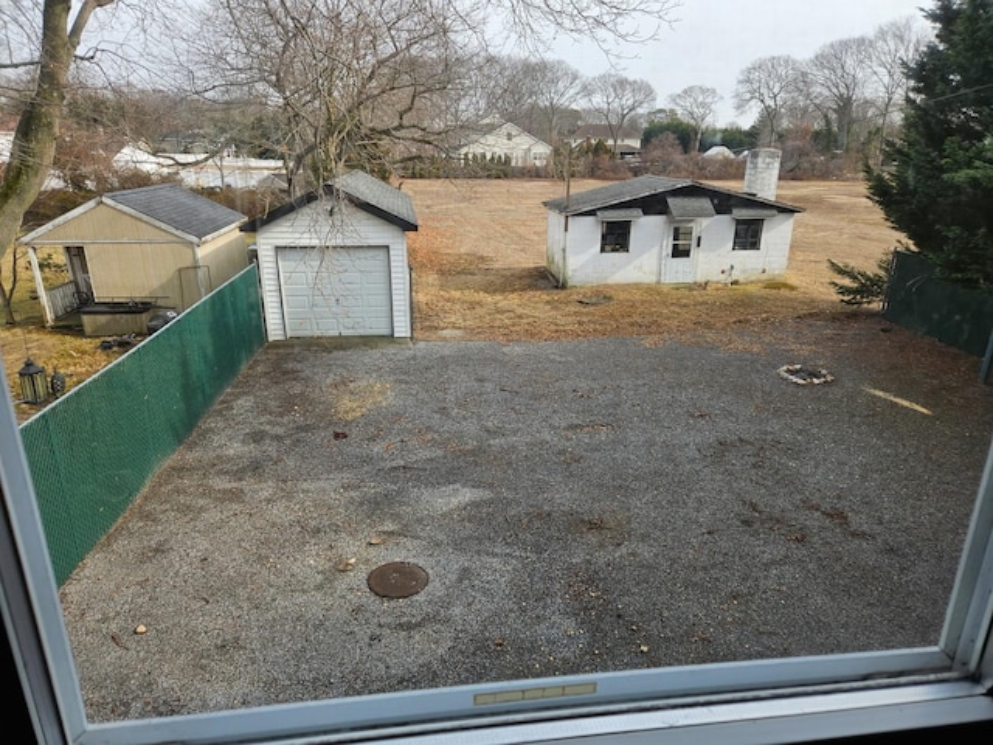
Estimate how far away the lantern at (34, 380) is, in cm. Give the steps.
Endpoints: (29, 357), (36, 404)
Physical span ≈ 32.2 cm
Apparent span = sqrt((36 - 29)^2 + (404 - 357)^2) = 48 px
Focal length ≈ 620 px
Distance from the camera = focal length * physical span / apparent span = 620 * 32.2 / 48 = 415.9 cm
